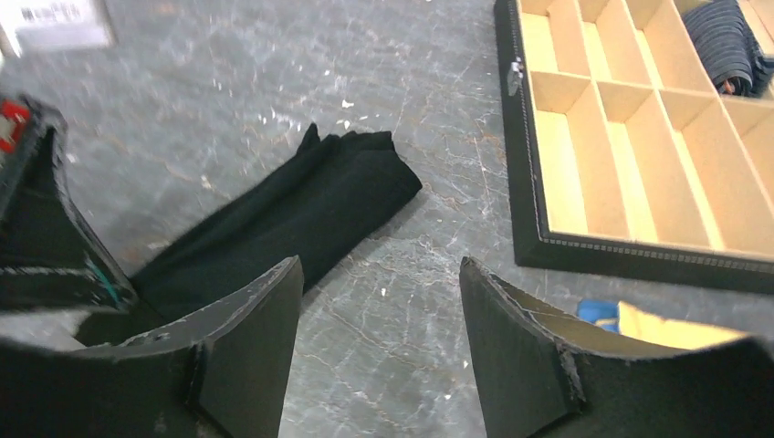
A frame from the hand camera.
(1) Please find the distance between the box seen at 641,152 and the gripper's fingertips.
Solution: 313 mm.
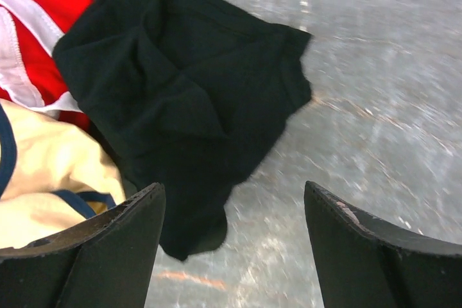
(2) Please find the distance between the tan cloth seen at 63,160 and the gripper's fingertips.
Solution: 119 mm.
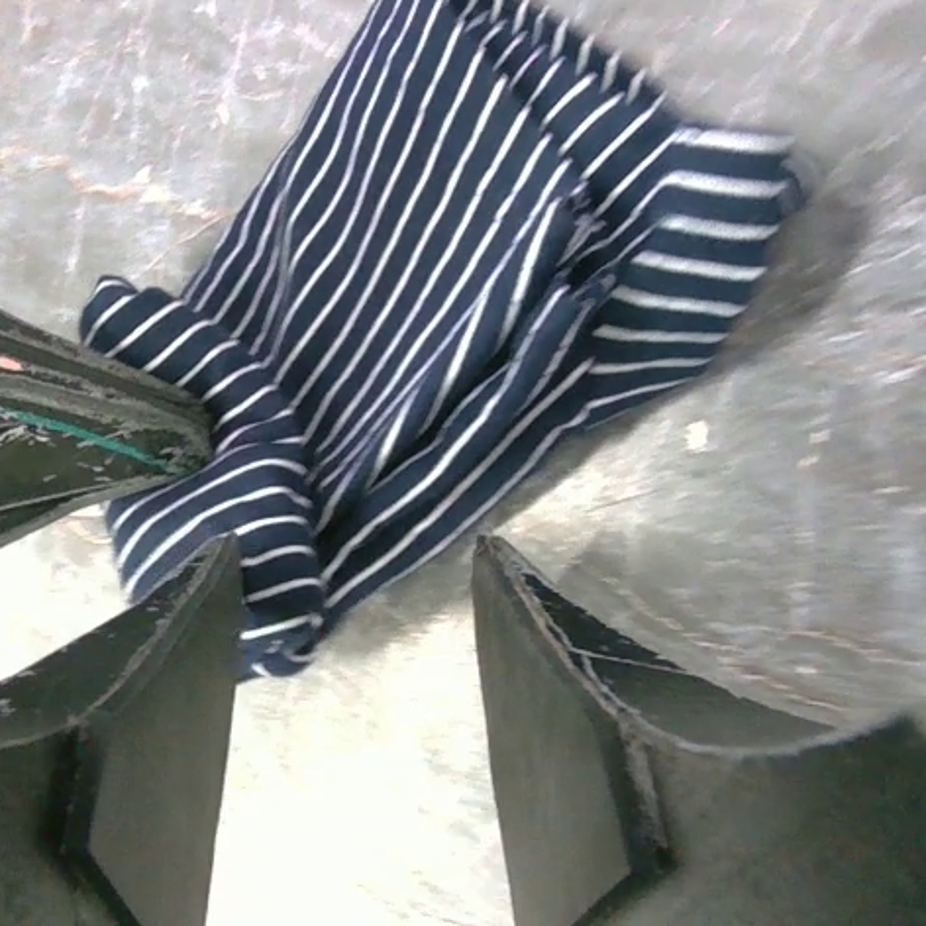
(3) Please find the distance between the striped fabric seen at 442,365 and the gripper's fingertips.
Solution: 37 mm.
